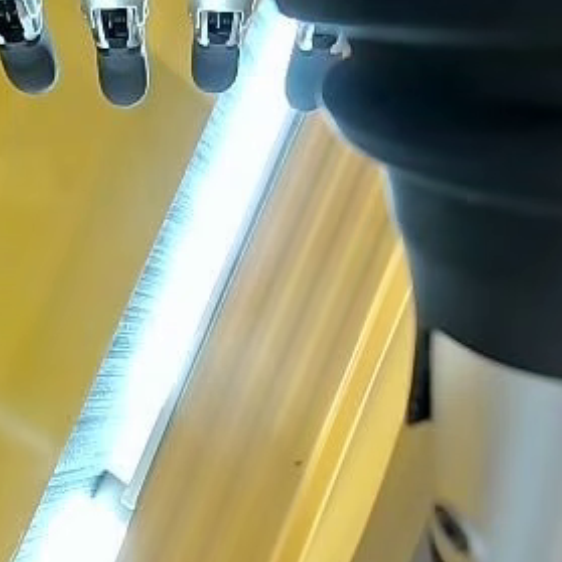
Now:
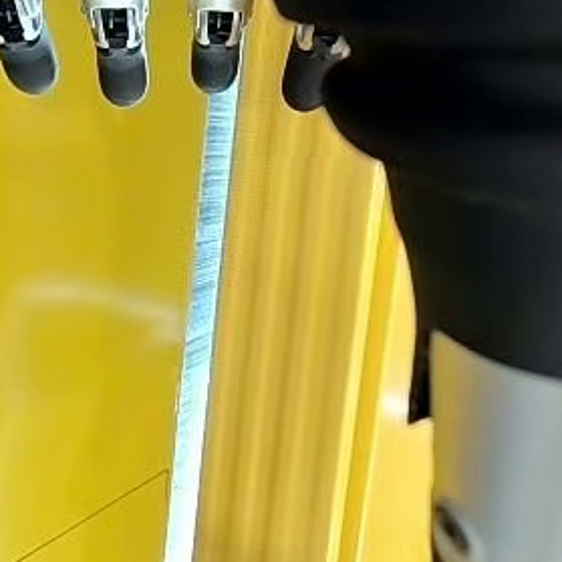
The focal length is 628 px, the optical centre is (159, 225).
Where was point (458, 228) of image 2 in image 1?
on the gripper
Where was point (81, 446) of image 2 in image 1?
out of view
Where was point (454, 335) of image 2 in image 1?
on the gripper
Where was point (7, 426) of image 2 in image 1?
out of view
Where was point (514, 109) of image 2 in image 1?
on the gripper
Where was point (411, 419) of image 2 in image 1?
on the gripper
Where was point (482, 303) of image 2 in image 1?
on the gripper
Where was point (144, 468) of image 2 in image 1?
out of view
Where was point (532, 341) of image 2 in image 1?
on the gripper
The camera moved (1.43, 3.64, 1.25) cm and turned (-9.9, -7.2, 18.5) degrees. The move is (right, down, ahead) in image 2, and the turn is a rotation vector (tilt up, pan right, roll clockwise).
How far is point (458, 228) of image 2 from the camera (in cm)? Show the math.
In image 1: it moves with the camera, so can't triangulate
Depth by eye ≈ 5.9 cm
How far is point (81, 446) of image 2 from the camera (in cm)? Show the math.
In image 1: out of view, so can't triangulate
Depth by eye ≈ 54.1 cm
